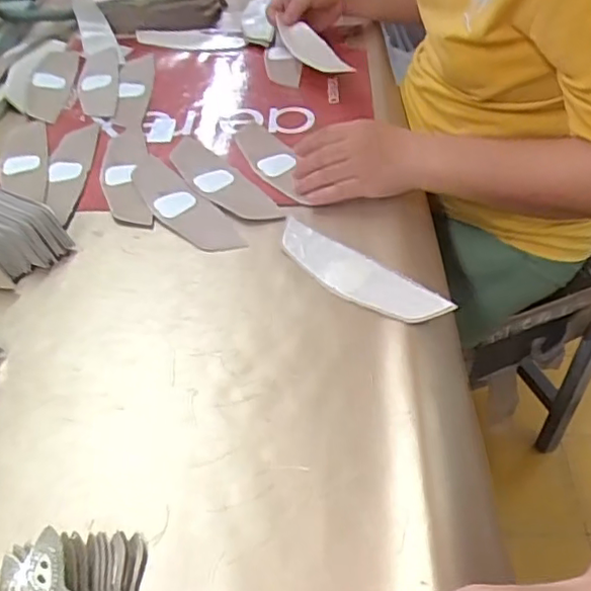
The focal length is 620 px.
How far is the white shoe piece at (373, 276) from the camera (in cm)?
54.4
